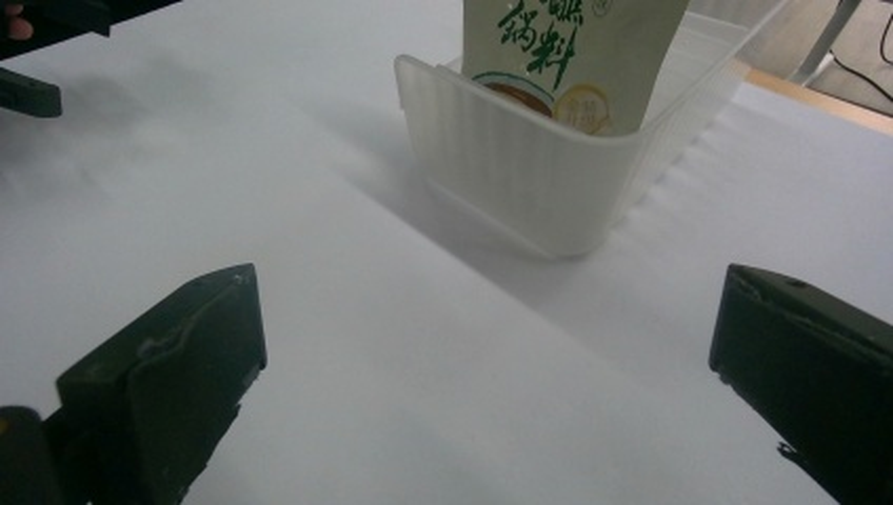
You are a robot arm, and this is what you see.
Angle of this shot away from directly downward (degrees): 37
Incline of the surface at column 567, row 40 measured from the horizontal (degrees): 73
